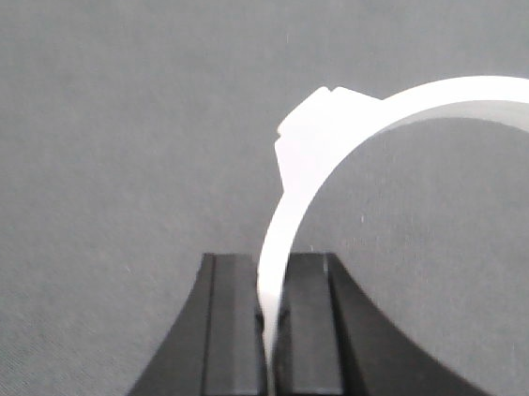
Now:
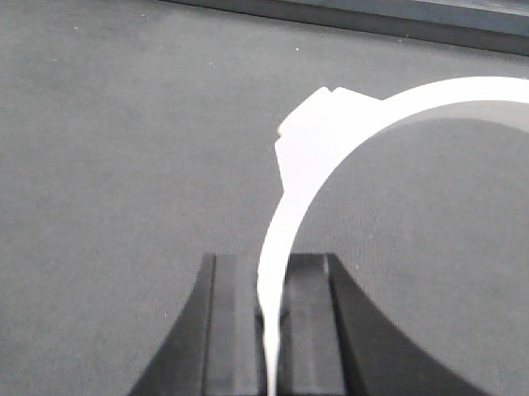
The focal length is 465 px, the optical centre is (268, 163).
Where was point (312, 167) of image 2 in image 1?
moved
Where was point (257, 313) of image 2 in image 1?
moved
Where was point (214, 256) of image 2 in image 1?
moved
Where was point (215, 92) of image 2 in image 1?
out of view
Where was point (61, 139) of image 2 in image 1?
[8, 23]
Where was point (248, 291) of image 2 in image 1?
moved
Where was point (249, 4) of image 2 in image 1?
out of view
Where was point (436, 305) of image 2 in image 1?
[452, 273]
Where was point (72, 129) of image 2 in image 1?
[23, 10]
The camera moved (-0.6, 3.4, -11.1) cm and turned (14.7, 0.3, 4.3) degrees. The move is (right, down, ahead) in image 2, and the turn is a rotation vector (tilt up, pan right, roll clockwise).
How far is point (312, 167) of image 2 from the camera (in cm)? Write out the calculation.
Match in image 1: it moved, so can't triangulate
Depth ≈ 11.3 cm
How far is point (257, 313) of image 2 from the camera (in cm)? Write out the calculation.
Match in image 1: it moved, so can't triangulate
Depth ≈ 9.2 cm
